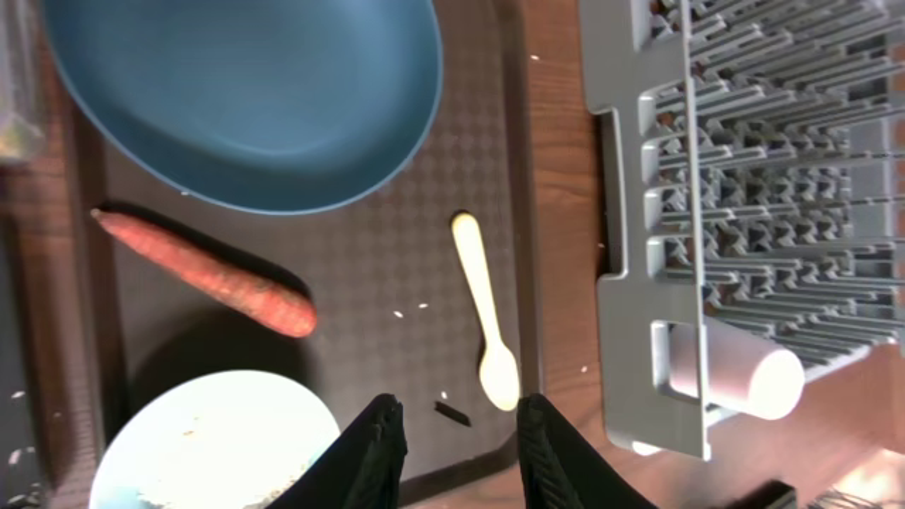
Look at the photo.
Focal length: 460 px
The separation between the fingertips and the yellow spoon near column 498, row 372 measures 28 centimeters.
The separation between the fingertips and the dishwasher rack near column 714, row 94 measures 40 centimeters.
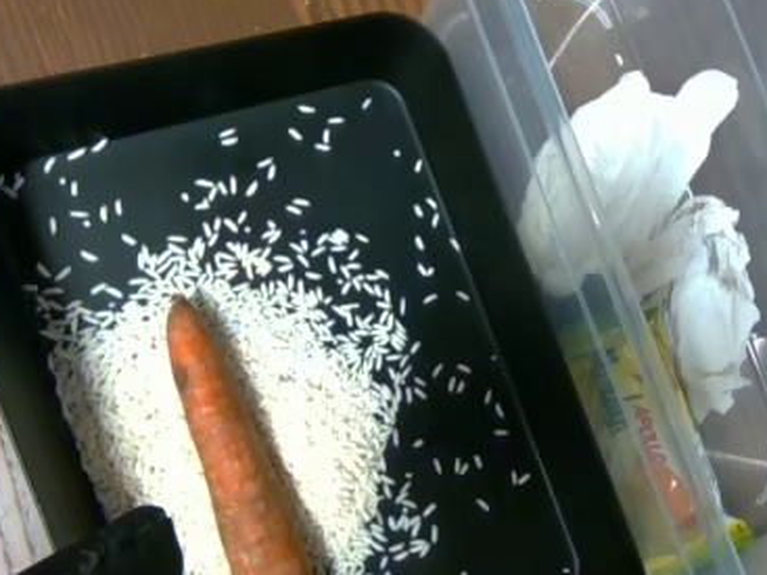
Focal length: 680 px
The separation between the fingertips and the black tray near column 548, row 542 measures 22 centimeters.
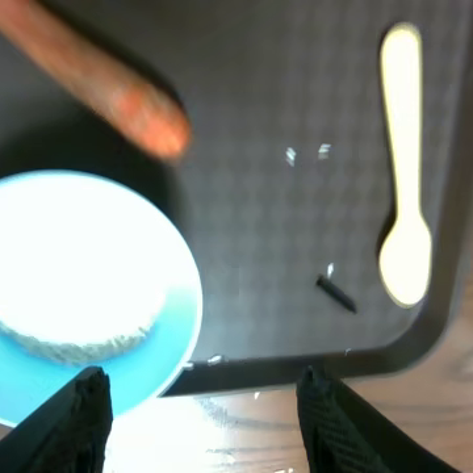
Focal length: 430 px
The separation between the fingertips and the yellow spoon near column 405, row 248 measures 21 centimeters.
